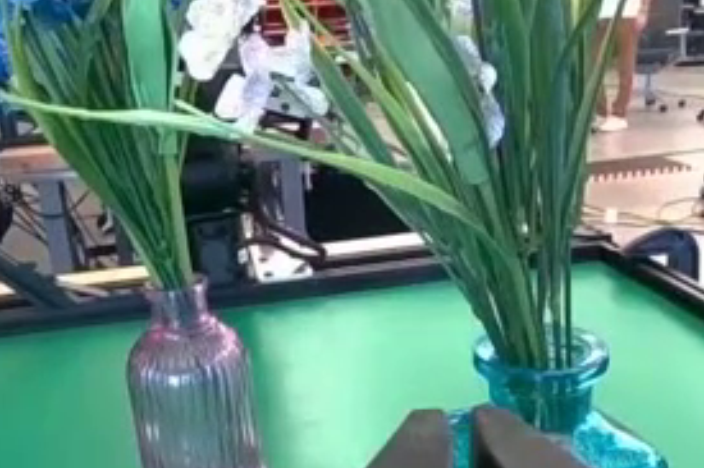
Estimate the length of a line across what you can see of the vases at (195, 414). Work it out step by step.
Real size ≈ 5.5 cm
Edge pixels: (135, 424), (251, 405)
Apparent size = √((251 - 135)² + (424 - 405)²) = 118 px
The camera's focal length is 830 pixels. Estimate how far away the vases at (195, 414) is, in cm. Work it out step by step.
Distance = focal length · real size / apparent size = 830 · 5.5 / 118 = 38.7 cm
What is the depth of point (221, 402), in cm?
37.8
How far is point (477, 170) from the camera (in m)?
0.241
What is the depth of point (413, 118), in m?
0.242
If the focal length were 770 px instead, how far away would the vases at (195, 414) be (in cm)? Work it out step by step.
Distance = focal length · real size / apparent size = 770 · 5.5 / 118 = 35.9 cm
